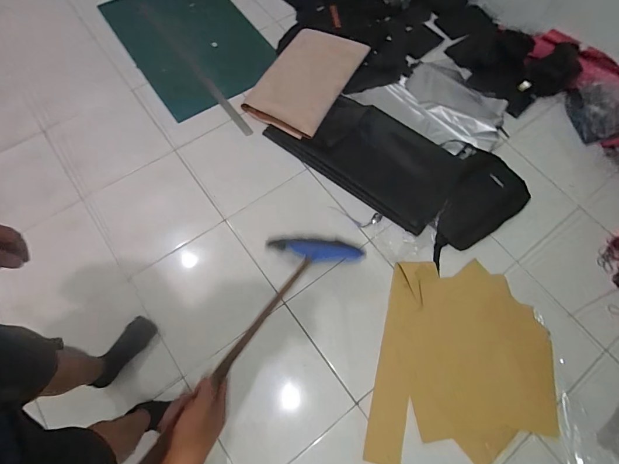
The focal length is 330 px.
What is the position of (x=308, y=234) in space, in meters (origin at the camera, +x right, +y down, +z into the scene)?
(-0.006, 0.010, 1.251)

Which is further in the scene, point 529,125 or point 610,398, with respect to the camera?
point 529,125

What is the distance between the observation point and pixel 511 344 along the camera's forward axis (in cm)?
106.5

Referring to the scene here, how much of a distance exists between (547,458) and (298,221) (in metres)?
1.086

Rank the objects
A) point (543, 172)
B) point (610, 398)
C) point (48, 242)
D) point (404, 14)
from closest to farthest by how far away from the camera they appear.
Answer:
point (610, 398) < point (48, 242) < point (543, 172) < point (404, 14)

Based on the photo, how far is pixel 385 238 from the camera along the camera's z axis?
1.254 metres

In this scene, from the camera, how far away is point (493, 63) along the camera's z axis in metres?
1.558

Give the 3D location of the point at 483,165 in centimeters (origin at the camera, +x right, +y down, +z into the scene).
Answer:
(71.2, -27.4, 135.5)

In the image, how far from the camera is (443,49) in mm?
1608

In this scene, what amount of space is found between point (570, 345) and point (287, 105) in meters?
1.400

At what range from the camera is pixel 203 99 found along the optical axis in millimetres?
1499

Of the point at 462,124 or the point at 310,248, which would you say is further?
the point at 462,124

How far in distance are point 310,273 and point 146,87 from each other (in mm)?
1137

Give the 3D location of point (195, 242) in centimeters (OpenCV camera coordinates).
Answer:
(-43.2, 4.1, 125.2)

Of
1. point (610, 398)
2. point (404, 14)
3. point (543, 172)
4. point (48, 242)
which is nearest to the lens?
point (610, 398)

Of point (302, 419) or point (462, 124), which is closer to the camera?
point (302, 419)

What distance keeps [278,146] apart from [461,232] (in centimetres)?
80.7

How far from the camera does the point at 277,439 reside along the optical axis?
1039 mm

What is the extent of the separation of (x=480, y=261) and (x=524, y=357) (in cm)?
33.8

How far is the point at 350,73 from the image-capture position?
4.587 ft

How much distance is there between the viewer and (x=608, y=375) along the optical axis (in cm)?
108.8

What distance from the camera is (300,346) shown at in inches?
45.21

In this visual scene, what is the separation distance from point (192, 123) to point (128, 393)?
106.0 cm
